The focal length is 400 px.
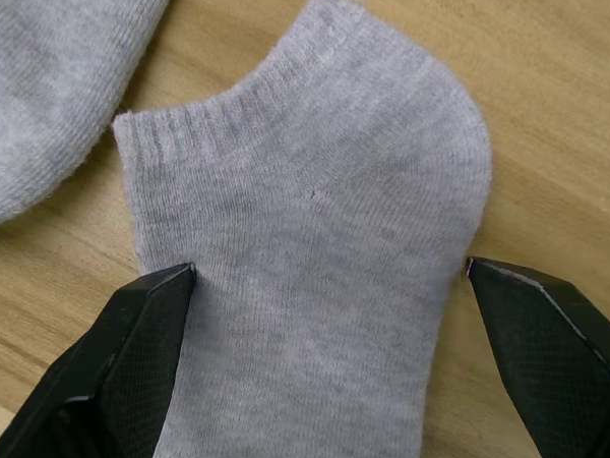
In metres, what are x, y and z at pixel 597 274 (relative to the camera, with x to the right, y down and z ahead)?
(0.079, 0.012, 0.106)

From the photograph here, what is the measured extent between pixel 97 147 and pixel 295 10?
0.061m

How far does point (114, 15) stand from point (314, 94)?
52 millimetres

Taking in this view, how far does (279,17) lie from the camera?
0.327 feet

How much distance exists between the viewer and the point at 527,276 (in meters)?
0.081

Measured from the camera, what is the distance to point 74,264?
104mm

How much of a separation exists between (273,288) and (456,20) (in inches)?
3.24

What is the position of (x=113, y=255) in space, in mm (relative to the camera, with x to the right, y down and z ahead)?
(-51, 7, 103)

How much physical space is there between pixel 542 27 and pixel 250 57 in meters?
0.076

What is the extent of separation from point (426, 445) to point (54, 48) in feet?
0.444

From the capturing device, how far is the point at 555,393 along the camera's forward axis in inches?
2.79

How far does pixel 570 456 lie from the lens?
2.67 inches

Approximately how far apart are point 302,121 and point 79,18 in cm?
5.9

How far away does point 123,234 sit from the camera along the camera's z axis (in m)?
0.103

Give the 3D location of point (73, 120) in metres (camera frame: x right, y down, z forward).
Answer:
(-0.054, -0.025, 0.091)

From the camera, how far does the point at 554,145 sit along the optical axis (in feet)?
0.342

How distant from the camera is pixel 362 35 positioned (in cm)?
9.6

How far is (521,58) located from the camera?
0.103 meters
